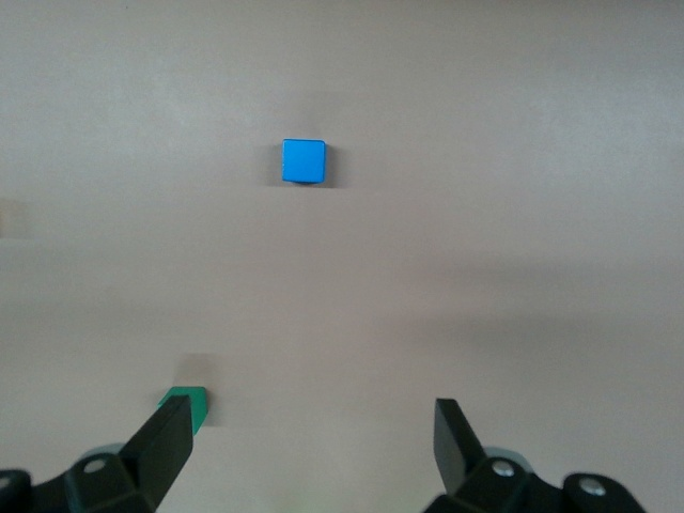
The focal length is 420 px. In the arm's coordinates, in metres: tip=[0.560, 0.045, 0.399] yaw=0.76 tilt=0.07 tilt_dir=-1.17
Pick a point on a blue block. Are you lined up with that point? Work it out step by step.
Blue block: pixel (302, 154)
Going straight down, the gripper lands at: (340, 248)
Offset right in the picture ~ -0.041 m
Offset up in the picture ~ 0.121 m
Picture right, in the arm's axes = (cos(yaw), sin(yaw)) = (cos(0.76), sin(0.76)) = (0.725, 0.689)
Picture up, in the arm's axes = (-sin(yaw), cos(yaw)) = (-0.689, 0.725)
Move = offset right * picture right + offset up * picture up = -0.041 * (0.725, 0.689) + 0.121 * (-0.689, 0.725) = (-0.113, 0.059) m
New position = tip + move = (0.560, 0.045) + (-0.113, 0.059) = (0.447, 0.104) m
Distance to move = sqrt((-0.113)**2 + 0.059**2) = 0.127 m
Lined up (within 0.02 m)? 0.127 >= 0.02, so no
